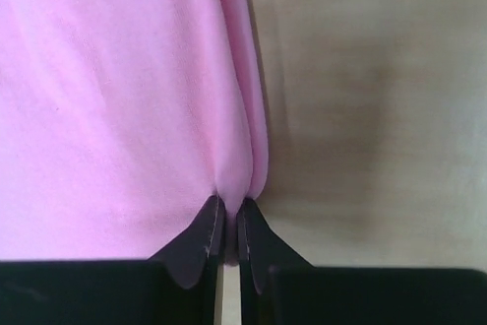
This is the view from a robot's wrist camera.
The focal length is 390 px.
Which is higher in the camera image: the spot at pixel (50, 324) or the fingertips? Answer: The fingertips.
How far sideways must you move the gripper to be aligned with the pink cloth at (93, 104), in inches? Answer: Left 2.1 inches.
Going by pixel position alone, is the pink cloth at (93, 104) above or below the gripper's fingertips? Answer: Above.
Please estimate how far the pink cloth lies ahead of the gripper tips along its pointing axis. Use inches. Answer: 1.2 inches.
